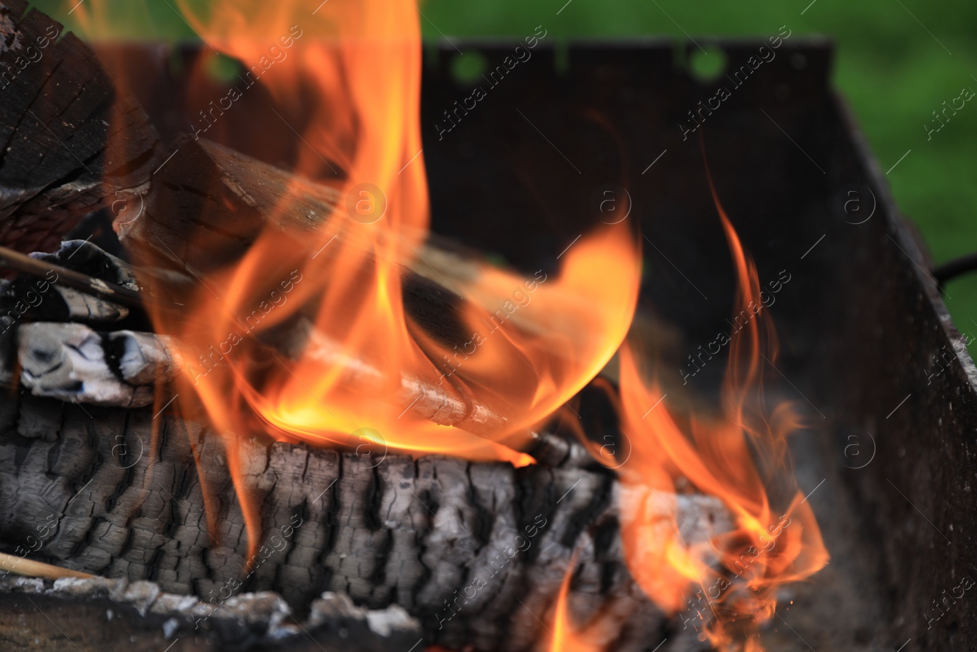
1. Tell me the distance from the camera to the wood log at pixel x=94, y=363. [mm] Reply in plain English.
From the viewpoint of this photo, the wood log at pixel x=94, y=363 is 468 mm away.
